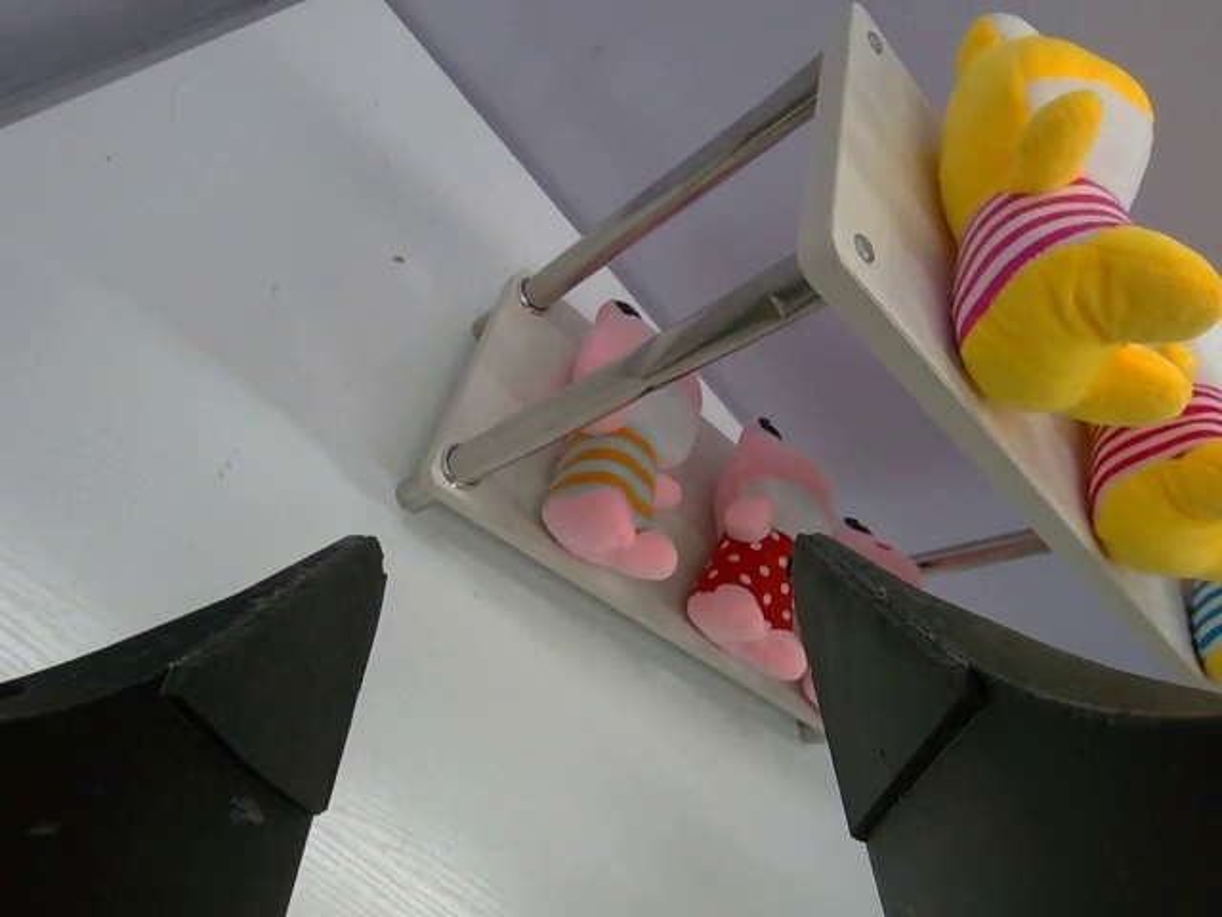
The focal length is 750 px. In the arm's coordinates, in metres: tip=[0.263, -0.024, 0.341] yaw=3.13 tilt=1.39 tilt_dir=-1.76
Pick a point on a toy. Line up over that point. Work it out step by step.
Toy: pixel (1079, 304)
Going straight down, the gripper lands at: (168, 709)
Error right in the image: about 0.173 m
Error up in the image: about 0.111 m
Image right, in the arm's axes = (cos(yaw), sin(yaw)) = (cos(3.13), sin(3.13)) = (-1.000, 0.012)
Image up, in the arm's axes = (-sin(yaw), cos(yaw)) = (-0.012, -1.000)
Move = error right * image right + error up * image up = 0.173 * (-1.000, 0.012) + 0.111 * (-0.012, -1.000) = (-0.174, -0.109) m
Target = tip + move = (0.263, -0.024) + (-0.174, -0.109) = (0.089, -0.133) m
Distance to move = sqrt((-0.174)^2 + (-0.109)^2) = 0.205 m
Lined up already (within 0.02 m)? 0.205 >= 0.02, so no
